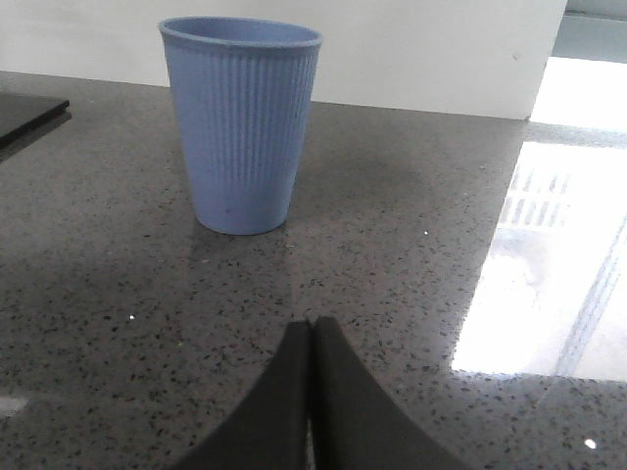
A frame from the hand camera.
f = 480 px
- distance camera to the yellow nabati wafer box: No yellow nabati wafer box in this image.
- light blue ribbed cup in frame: Yes.
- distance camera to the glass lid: Glass lid not found.
